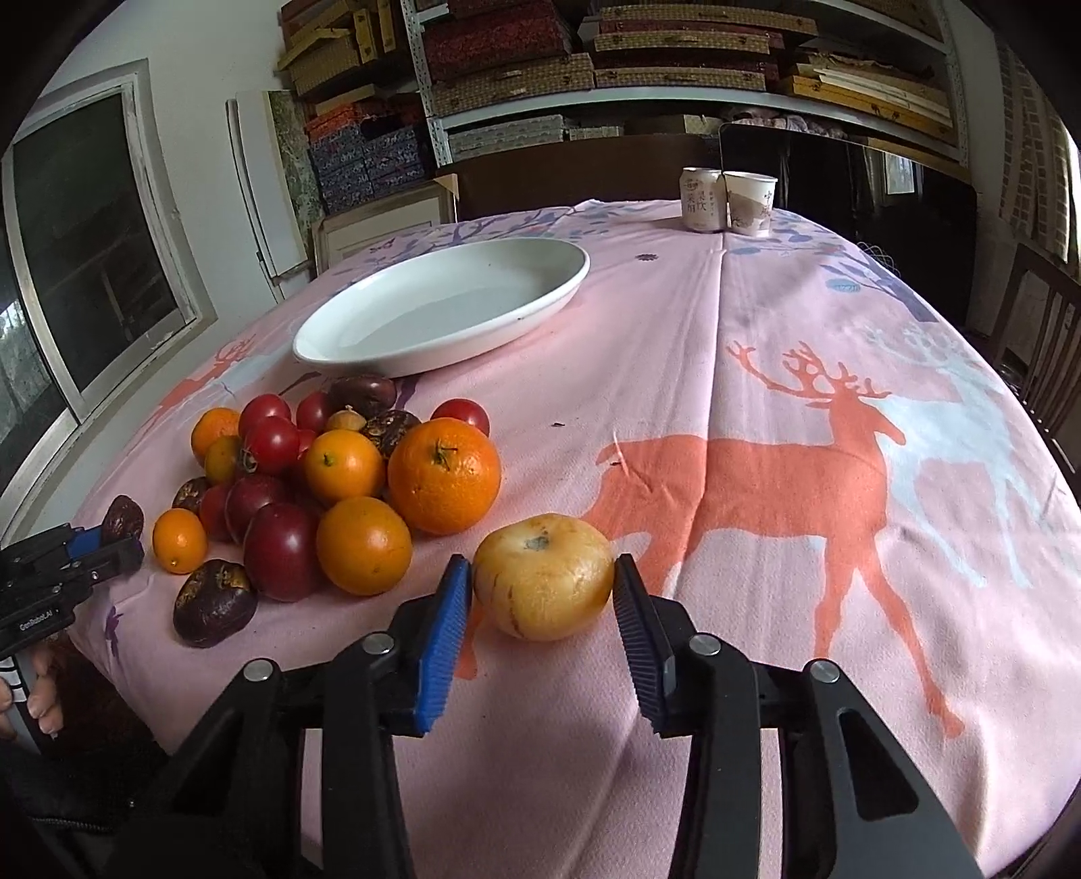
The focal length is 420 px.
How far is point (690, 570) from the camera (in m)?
0.13
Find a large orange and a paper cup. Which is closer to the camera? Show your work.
Large orange: at (444, 474), depth ≈ 14.7 cm
Paper cup: at (748, 191), depth ≈ 40.1 cm
Depths: 14.7 < 40.1
Closer: large orange
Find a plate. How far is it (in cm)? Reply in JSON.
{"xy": [437, 310], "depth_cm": 35.7}
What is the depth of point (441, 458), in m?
0.15
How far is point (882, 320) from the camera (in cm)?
23.7
